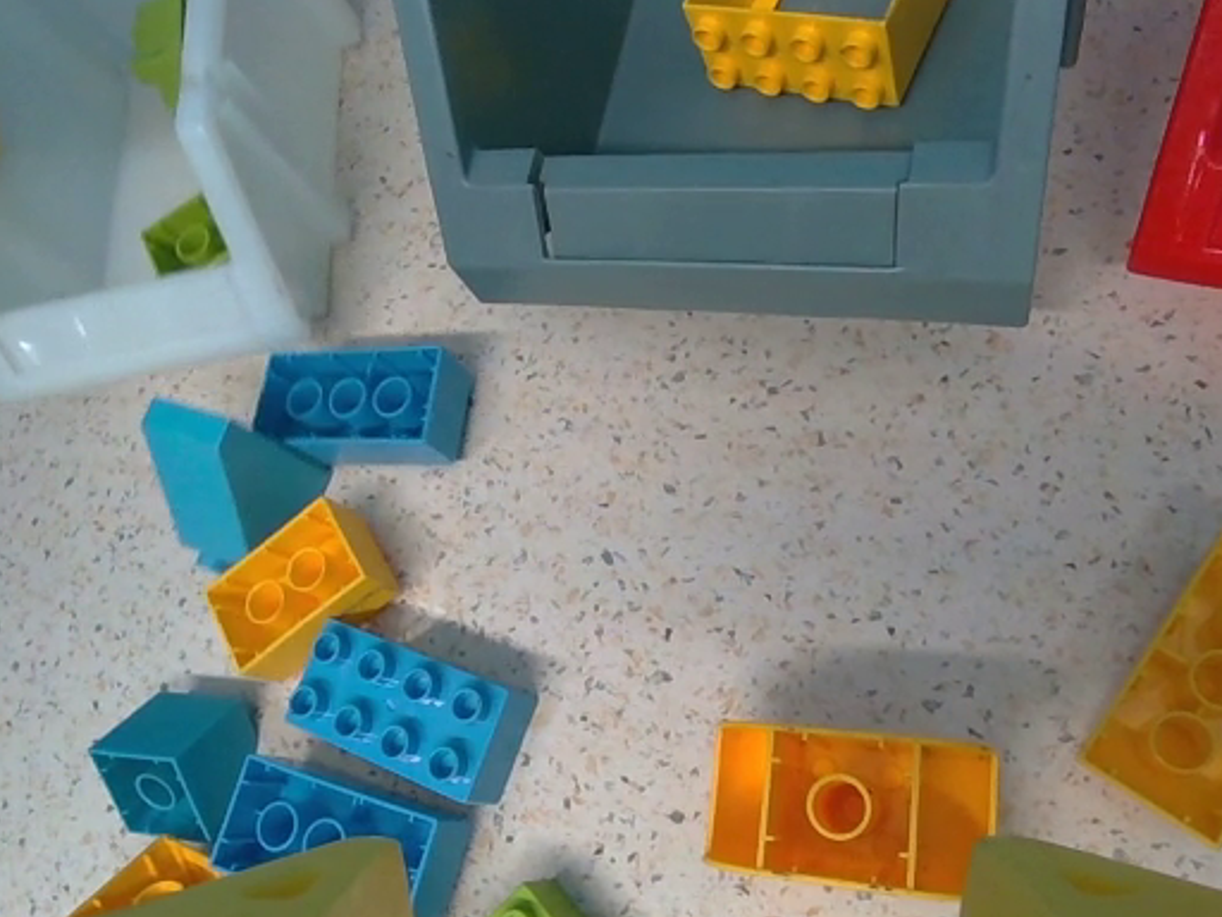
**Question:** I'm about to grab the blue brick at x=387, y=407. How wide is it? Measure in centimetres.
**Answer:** 3.4 cm.

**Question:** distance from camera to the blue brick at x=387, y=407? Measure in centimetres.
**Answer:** 28.6 cm.

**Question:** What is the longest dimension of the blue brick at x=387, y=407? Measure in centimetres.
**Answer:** 6.7 cm.

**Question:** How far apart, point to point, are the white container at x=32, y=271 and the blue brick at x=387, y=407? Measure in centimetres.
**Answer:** 15.1 cm.

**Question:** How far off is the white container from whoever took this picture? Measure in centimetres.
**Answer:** 32.3 cm.

